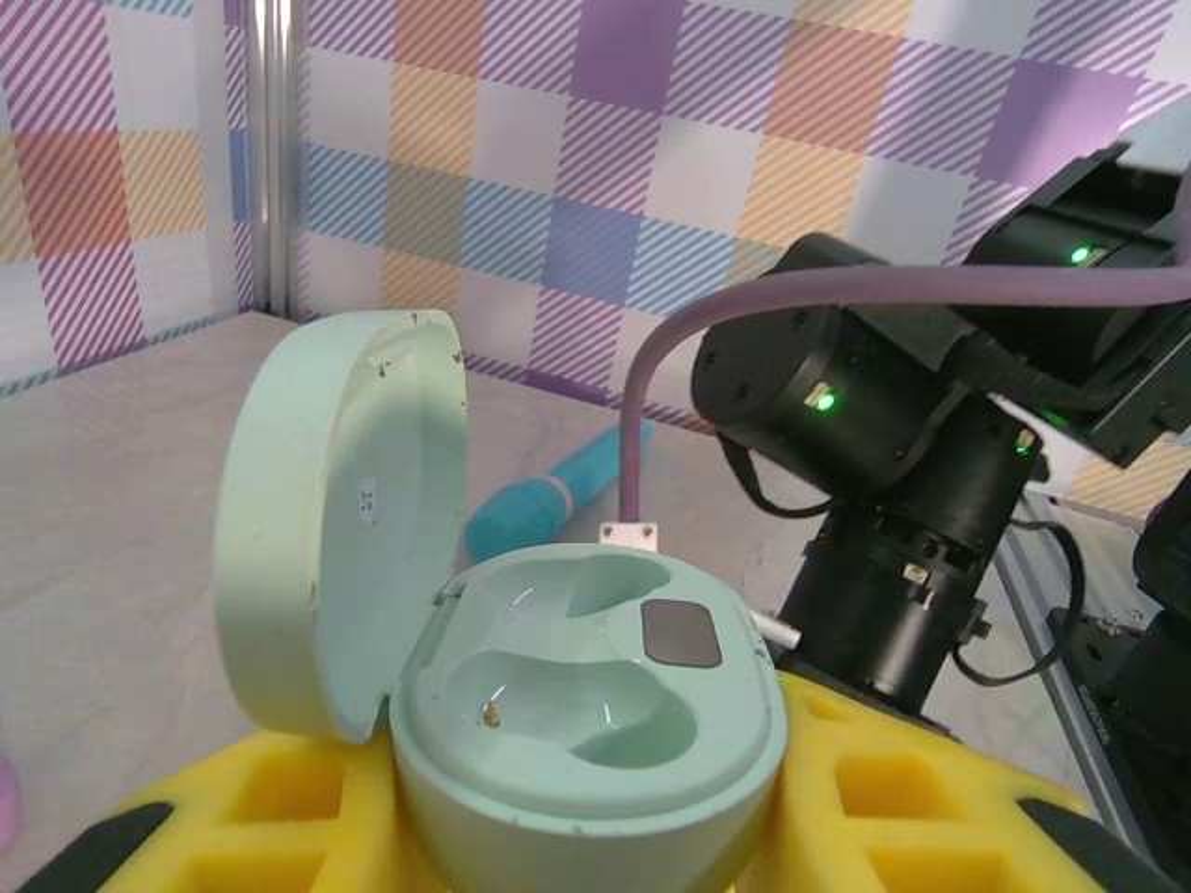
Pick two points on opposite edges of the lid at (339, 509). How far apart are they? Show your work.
Physical size ~ 4.0 cm
Edge pixels: (307, 733), (369, 313)
Size in the image = sqrt((369 - 307)**2 + (733 - 313)**2) = 425 px
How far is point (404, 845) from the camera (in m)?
0.07
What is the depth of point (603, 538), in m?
0.25
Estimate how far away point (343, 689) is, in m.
0.07
